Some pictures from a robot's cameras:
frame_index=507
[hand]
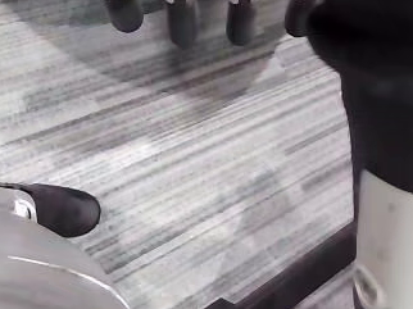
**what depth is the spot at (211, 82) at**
713 millimeters

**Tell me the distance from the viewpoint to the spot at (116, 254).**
611 millimeters

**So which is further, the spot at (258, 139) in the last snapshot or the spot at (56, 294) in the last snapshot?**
The spot at (258, 139) in the last snapshot

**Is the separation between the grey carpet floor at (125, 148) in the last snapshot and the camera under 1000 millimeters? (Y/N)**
Y

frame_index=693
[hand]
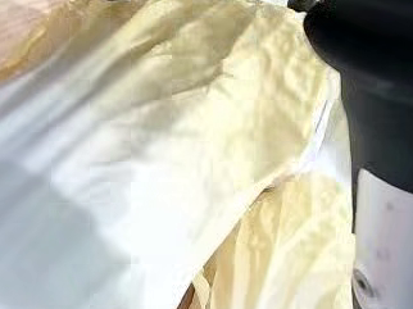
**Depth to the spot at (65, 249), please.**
109 millimeters

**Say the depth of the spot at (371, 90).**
62 millimeters

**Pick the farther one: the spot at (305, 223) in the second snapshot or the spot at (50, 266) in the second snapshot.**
The spot at (305, 223) in the second snapshot

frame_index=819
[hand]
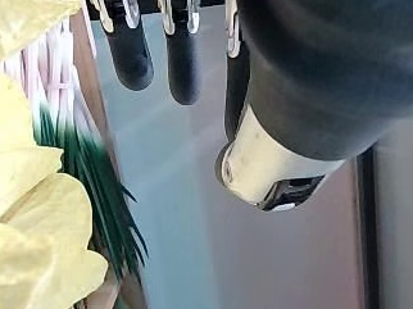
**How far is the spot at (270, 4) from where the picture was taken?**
61 millimeters

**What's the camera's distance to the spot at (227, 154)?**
120 millimeters

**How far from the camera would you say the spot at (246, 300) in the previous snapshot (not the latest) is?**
167 millimeters

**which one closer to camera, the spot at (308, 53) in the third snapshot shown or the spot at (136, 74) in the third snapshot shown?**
The spot at (308, 53) in the third snapshot shown

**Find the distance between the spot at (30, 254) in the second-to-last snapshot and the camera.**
106 millimeters

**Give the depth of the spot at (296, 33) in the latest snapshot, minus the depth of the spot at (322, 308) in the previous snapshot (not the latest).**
-101 millimeters

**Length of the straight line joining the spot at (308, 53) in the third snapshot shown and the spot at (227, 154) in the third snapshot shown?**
62 millimeters

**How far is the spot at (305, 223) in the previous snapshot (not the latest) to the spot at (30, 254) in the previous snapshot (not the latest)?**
126 millimeters

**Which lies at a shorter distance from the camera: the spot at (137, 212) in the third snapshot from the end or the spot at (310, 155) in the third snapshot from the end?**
The spot at (137, 212) in the third snapshot from the end

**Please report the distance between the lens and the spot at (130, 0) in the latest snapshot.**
151 millimeters

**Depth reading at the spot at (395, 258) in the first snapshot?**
78 millimeters

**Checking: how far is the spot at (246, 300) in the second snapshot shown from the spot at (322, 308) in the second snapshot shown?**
31 millimeters

